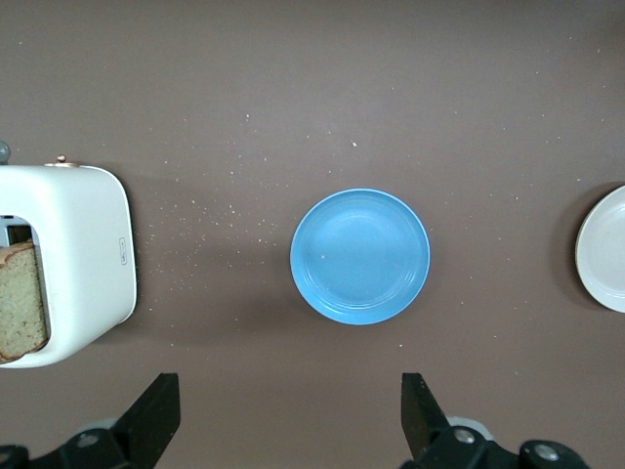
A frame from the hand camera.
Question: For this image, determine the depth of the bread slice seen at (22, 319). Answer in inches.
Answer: Approximately 14.9 inches.

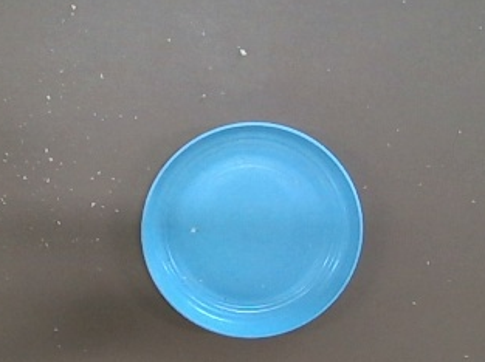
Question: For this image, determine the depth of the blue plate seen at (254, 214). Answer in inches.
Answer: Approximately 21.8 inches.

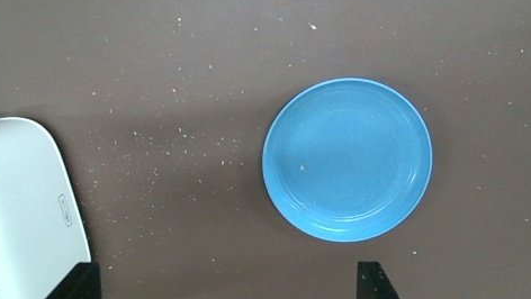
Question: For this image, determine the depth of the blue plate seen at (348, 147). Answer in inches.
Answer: Approximately 20.6 inches.

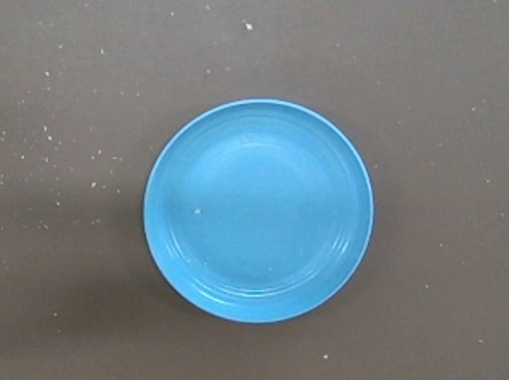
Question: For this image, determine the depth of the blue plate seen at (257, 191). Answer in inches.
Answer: Approximately 21.8 inches.

